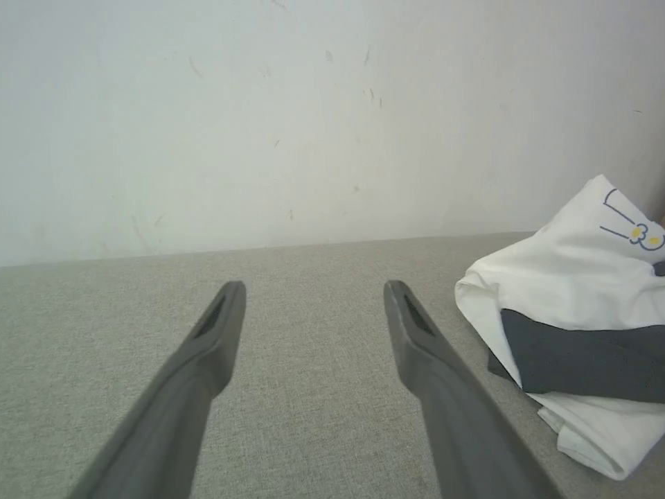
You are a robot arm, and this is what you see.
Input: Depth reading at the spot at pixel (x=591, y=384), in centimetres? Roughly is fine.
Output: 24 cm from the camera.
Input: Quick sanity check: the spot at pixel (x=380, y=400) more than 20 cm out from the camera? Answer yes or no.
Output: yes
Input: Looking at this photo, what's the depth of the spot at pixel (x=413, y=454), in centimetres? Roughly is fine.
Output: The depth is 22 cm.
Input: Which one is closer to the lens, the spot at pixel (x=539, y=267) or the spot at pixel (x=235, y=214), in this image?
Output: The spot at pixel (x=539, y=267) is closer to the camera.
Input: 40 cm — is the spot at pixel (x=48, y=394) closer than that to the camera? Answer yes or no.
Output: yes
